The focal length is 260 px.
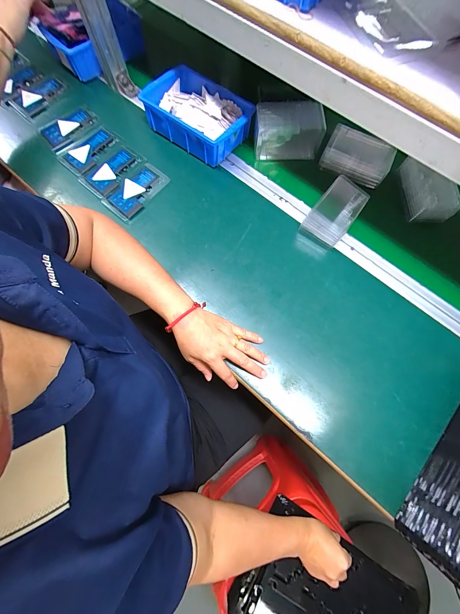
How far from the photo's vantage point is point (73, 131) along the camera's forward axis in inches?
21.28

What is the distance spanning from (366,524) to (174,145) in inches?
53.39

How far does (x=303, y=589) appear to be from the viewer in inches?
19.00

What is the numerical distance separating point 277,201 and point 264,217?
0.054m

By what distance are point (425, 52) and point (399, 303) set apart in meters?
0.334

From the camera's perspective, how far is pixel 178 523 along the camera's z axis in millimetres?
275

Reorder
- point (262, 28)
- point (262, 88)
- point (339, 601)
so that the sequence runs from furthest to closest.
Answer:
point (262, 88)
point (339, 601)
point (262, 28)

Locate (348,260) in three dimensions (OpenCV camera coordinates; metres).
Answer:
(0.218, -0.085, 0.473)

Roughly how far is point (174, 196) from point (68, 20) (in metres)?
0.480

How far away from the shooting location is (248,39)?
0.352 m

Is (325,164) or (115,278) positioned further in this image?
(325,164)

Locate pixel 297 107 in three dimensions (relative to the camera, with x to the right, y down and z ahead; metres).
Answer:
(0.128, -0.375, 0.485)

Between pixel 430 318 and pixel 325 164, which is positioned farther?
pixel 325 164

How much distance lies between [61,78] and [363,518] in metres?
1.622

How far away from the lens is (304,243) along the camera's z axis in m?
0.476

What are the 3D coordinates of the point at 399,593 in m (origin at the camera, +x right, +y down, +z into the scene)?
(0.319, 0.540, 0.485)

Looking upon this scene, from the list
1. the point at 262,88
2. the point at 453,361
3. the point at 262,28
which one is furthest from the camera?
the point at 262,88

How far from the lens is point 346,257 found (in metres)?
0.475

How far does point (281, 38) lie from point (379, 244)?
0.349 m

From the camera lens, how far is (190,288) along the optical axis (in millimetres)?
456

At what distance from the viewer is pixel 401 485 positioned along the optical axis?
36.7cm

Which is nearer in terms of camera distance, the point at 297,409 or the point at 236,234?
the point at 297,409

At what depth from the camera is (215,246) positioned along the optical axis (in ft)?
1.550
